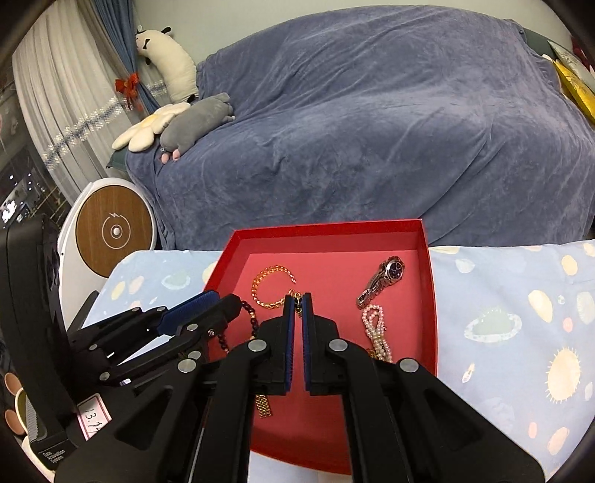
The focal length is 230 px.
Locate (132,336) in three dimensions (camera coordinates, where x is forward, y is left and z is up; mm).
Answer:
(115, 111, -64)

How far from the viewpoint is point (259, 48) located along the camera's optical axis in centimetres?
93.5

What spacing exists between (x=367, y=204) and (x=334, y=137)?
8.94 inches

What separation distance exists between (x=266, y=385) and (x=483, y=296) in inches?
9.17

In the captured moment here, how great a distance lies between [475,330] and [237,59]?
1532mm

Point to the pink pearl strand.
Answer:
(376,327)

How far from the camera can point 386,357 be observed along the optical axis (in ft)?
0.573

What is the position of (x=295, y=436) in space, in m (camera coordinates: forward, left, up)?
(0.152, 0.003, -0.177)

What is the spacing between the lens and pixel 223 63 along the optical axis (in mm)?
1034

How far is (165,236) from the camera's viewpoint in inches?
43.79

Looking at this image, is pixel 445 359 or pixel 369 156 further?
pixel 369 156

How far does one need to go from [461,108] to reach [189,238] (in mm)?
1284

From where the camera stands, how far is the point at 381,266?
24.3cm

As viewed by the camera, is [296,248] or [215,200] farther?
[215,200]

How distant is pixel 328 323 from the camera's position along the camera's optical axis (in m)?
0.097

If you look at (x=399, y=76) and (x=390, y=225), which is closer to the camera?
(x=390, y=225)

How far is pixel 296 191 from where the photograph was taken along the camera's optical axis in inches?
29.78

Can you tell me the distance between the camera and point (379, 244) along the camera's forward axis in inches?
10.25
